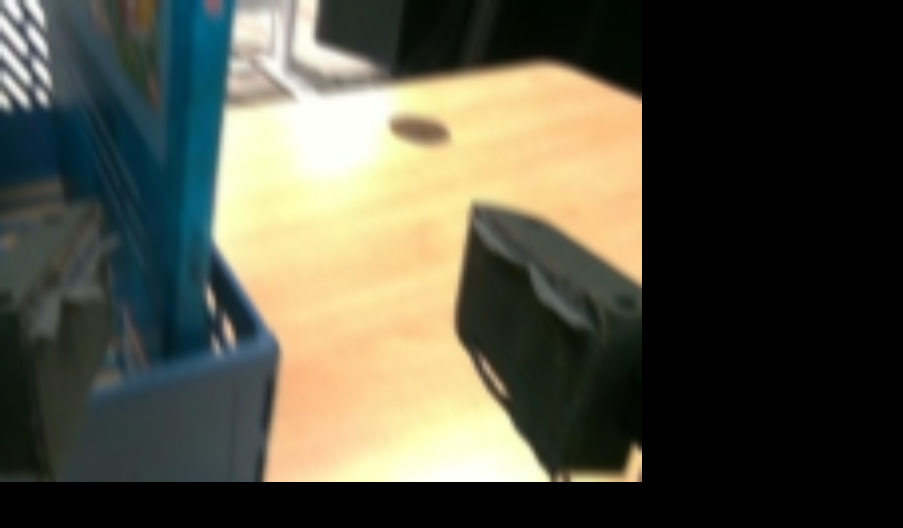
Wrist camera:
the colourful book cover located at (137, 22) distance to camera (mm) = 137
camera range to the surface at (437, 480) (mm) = 231
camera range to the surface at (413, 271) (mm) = 335
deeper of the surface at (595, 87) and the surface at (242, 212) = surface at (595, 87)
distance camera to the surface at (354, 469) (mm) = 229
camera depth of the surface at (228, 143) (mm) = 432
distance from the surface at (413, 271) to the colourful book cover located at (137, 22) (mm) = 231
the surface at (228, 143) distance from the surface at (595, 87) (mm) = 391
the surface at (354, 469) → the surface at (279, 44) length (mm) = 2050
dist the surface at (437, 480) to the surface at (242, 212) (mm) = 195
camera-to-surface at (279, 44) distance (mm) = 2109
